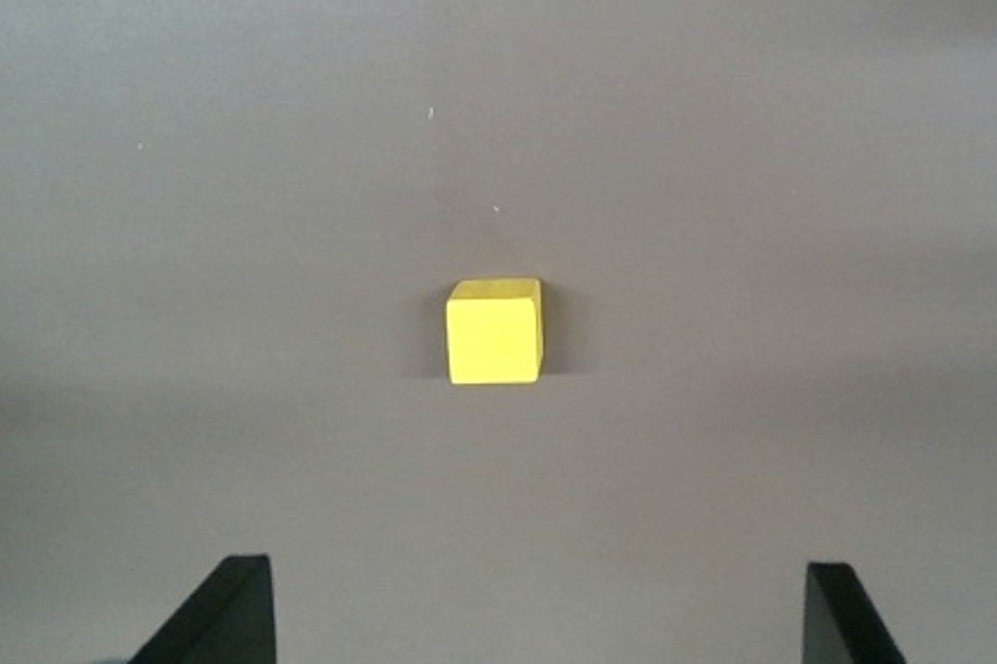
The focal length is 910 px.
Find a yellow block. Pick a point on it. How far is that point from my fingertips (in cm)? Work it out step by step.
Where the fingertips would meet: pixel (547, 585), depth: about 16.4 cm
Yellow block: pixel (494, 316), depth: about 50.2 cm
Forward = object depth - fingertip depth = 50.2 - 16.4 = 33.8 cm
Right of the fingertips: about -5.1 cm
Down from the fingertips: about -2.6 cm
Distance = sqrt(forward^2 + right^2 + down^2) = sqrt(33.8^2 + (-5.1)^2 + (-2.6)^2) = 34.3 cm
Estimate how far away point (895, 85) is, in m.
0.523
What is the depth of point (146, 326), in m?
0.558
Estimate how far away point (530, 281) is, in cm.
54.3
